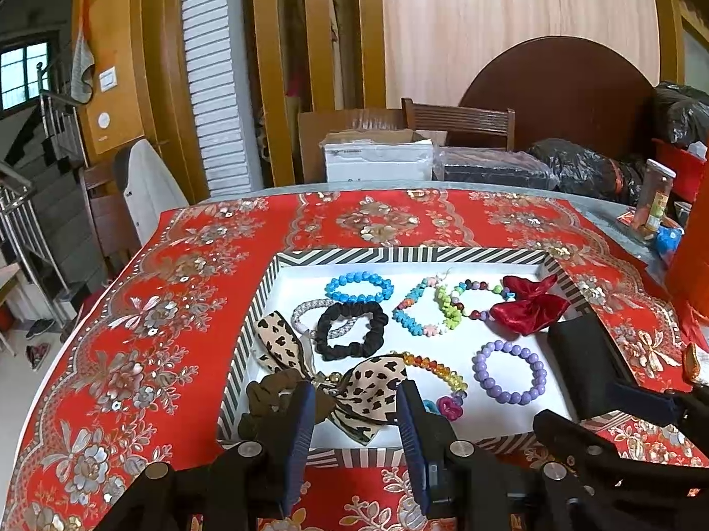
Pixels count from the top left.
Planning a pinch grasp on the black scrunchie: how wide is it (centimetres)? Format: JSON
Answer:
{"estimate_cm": 6.3}
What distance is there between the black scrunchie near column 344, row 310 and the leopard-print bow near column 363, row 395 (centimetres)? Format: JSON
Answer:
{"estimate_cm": 9.9}
